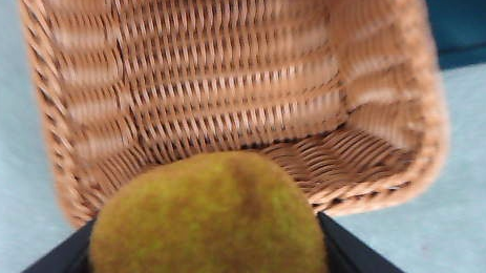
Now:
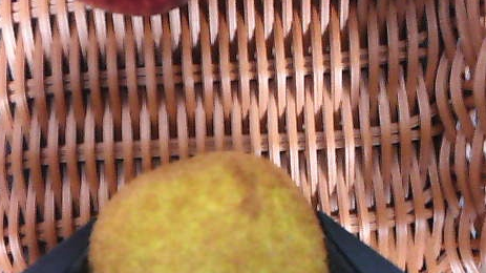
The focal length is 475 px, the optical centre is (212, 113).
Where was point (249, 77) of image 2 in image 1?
[239, 2]
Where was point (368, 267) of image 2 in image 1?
on the gripper
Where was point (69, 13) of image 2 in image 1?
out of view
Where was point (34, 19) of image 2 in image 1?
out of view
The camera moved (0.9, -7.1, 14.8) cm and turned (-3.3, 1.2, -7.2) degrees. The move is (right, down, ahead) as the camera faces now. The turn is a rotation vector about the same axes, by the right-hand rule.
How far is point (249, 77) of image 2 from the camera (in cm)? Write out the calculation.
In image 1: (239, 2)
Lens distortion: small
Without the rotation = (239, 2) rotated by (3.3, -1.2, 7.2) degrees = (245, -23)
Parallax in y = -23 - 77 = -100 px
Pixels from centre = -23 - 113 = -136 px
Depth = (focal length * move down - pixels from centre * move ahead) / parallax = (475 * (-7.1) - (-136) * 14.8) / (-100) = (-3372.5 - (-2012.8)) / (-100) = -1359.7 / (-100) = 13.6 cm
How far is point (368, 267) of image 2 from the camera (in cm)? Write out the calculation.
In image 1: it moves with the camera, so can't triangulate
Estimated depth ~ 9.1 cm
